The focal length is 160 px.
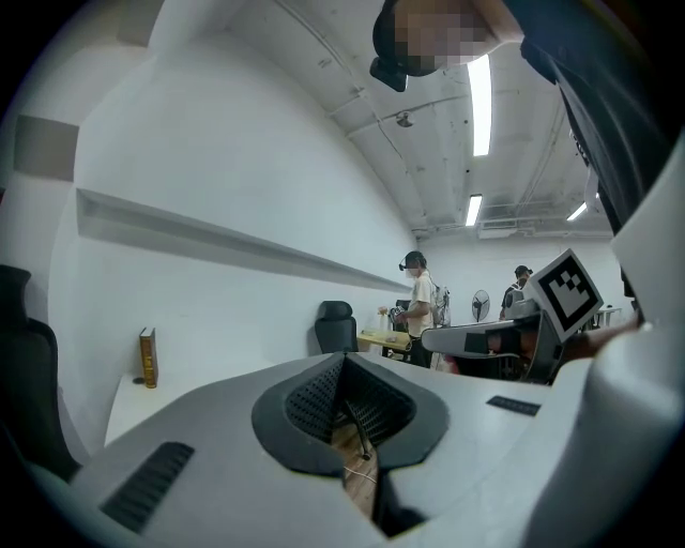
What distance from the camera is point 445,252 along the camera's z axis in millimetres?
4119

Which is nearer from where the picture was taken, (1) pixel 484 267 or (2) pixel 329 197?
(2) pixel 329 197

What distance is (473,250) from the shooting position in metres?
3.69

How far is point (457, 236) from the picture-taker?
13.124ft

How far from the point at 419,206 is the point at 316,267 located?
2.81 metres

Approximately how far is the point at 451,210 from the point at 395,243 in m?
1.87

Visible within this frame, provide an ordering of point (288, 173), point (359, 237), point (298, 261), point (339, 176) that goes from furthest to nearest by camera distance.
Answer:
1. point (359, 237)
2. point (339, 176)
3. point (298, 261)
4. point (288, 173)

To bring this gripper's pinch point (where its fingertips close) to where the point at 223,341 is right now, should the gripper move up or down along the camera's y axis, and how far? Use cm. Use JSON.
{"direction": "down", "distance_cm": 32.8}

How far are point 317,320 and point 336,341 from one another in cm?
26.6

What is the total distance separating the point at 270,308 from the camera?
0.99 meters

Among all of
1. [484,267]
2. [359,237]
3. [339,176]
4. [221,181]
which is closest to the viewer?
[221,181]

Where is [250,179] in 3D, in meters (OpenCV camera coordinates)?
(-0.506, -0.507, 0.727)

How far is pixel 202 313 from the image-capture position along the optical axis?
0.66 meters

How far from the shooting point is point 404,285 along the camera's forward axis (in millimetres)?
3193

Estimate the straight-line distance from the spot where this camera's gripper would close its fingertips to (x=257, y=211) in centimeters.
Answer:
90.0

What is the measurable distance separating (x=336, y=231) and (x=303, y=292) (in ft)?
1.91

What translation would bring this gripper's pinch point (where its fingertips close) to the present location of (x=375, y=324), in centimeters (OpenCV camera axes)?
(44.4, 72.4, 221.6)

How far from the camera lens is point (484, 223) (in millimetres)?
3177

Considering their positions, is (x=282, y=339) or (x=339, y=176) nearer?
(x=282, y=339)

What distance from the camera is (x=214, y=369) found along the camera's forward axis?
0.66m

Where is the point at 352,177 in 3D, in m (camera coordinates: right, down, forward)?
(0.086, -1.069, 1.640)

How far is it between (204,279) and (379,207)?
2.21 meters

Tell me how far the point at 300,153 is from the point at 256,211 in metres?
0.63

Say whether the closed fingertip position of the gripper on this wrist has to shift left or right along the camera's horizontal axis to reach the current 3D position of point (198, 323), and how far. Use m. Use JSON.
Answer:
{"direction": "left", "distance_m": 0.750}

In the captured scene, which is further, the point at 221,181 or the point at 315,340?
the point at 315,340

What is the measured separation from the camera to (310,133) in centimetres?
110.0

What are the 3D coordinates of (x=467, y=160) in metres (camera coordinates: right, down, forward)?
(1.903, -1.765, 1.844)
